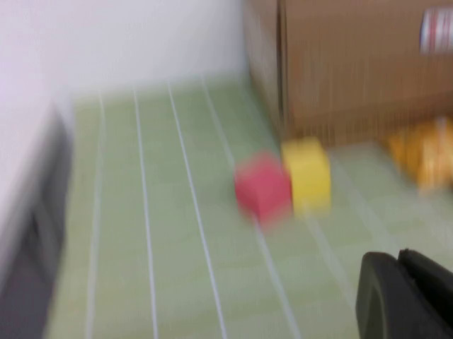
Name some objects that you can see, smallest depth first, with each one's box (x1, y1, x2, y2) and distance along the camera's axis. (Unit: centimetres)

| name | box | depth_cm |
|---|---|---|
| red block | [234, 153, 292, 222] | 37.6 |
| yellow block | [281, 138, 331, 213] | 39.7 |
| cardboard box | [244, 0, 453, 145] | 39.8 |
| orange plastic bag | [386, 118, 453, 191] | 41.0 |

